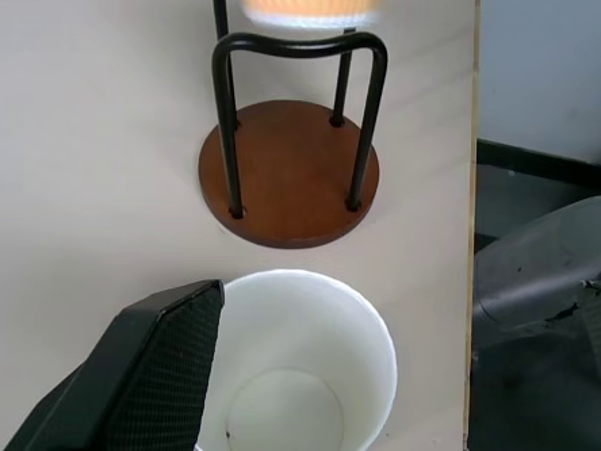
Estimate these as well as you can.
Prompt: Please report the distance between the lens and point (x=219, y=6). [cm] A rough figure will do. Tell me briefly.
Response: Roughly 26 centimetres from the viewpoint.

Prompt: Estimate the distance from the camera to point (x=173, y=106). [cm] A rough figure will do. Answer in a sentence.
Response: It's 34 centimetres away.

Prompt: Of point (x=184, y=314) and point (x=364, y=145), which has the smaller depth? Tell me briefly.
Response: Point (x=184, y=314).

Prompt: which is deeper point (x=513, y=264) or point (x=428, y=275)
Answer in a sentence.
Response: Point (x=513, y=264) is further.

